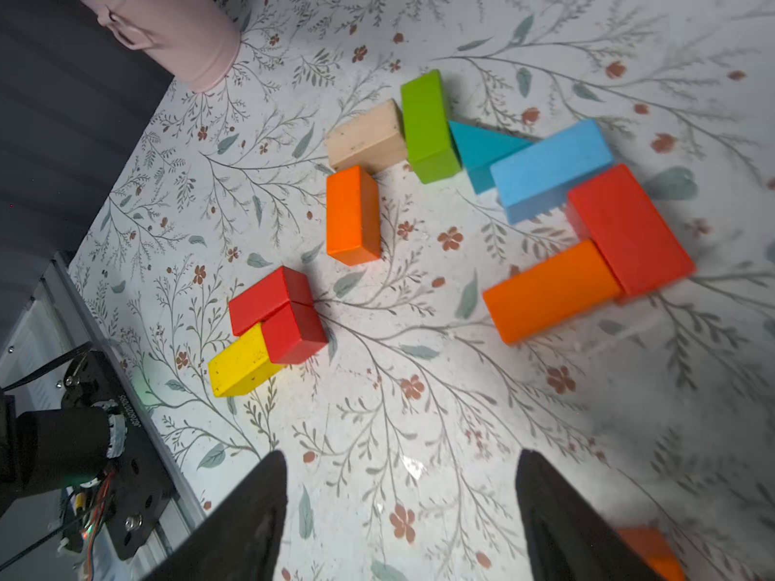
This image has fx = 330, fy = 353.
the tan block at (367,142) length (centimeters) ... 6.0
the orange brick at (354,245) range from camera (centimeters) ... 21.9
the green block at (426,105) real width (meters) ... 0.029
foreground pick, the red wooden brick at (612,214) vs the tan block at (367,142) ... red wooden brick
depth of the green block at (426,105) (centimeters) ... 22.0
